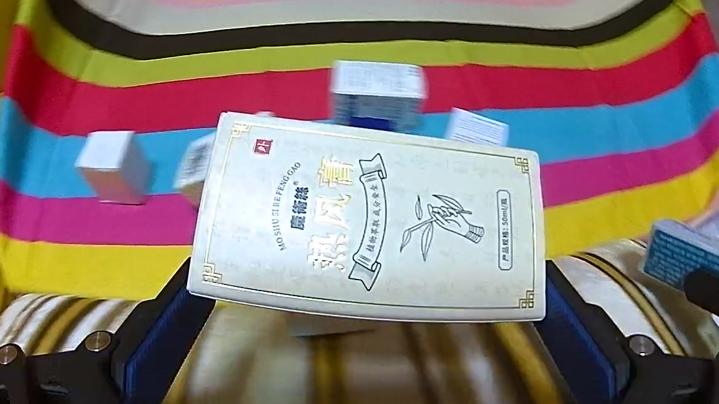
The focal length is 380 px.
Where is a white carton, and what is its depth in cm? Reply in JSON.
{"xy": [369, 93], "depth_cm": 27.2}
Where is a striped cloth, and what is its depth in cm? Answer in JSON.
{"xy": [173, 3], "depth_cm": 40.5}
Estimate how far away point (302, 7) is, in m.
0.422
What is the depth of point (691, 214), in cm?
26.9
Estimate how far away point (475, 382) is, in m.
0.130
